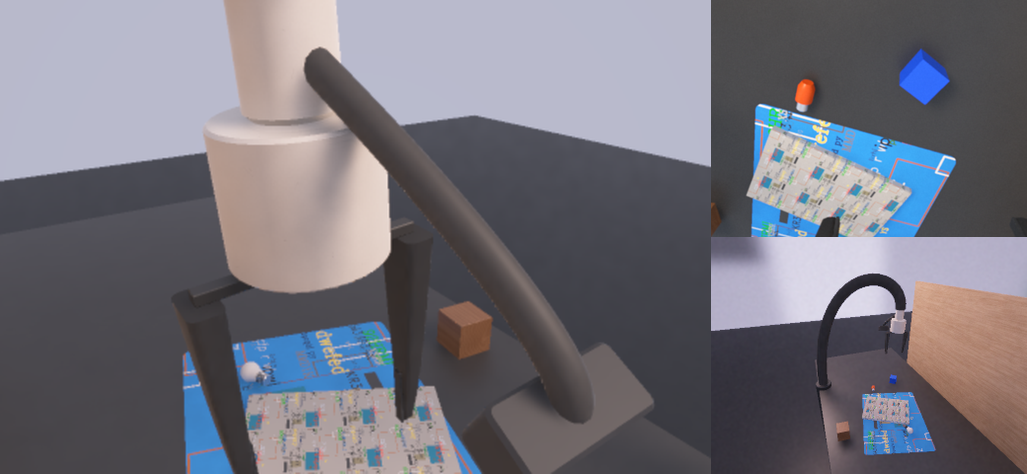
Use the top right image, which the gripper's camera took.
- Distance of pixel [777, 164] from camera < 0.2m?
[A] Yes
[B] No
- [B] No
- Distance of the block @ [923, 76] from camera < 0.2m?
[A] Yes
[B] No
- [B] No
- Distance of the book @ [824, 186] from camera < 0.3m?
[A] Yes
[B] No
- [B] No
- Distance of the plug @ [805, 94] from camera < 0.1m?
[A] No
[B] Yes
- [A] No
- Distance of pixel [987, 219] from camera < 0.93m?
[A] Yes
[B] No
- [A] Yes
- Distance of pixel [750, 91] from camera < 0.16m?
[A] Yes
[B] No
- [B] No
